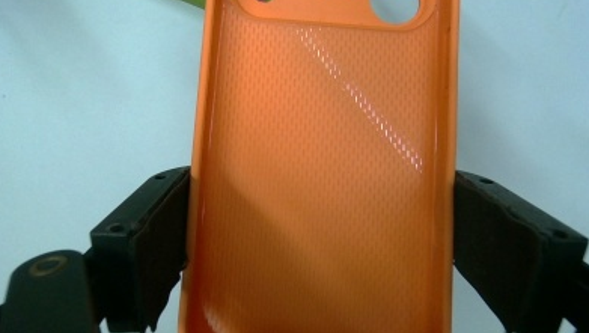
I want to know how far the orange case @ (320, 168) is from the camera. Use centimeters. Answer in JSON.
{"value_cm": 8.8}

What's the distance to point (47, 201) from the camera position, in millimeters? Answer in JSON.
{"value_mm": 170}

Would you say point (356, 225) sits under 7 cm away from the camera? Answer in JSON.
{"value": false}

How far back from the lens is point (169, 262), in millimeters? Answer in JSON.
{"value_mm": 71}

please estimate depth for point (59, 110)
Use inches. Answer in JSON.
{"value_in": 6.9}

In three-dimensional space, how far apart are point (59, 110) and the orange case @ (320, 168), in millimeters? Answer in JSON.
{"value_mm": 165}

